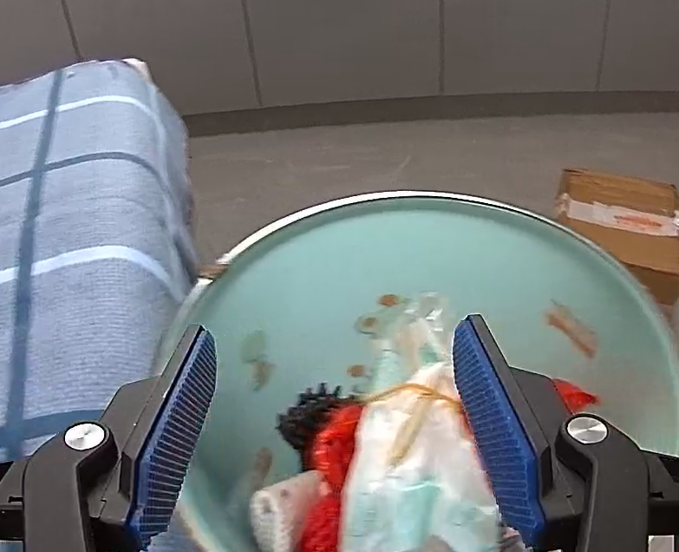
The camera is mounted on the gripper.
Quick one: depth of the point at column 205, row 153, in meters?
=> About 1.24 metres.
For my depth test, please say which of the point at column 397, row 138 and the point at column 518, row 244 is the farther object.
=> The point at column 397, row 138.
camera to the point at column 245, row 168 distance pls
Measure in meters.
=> About 1.18 metres.
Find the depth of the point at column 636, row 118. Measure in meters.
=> About 1.21 metres.
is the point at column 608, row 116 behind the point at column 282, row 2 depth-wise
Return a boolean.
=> True
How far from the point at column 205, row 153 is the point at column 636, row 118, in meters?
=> About 1.11 metres.
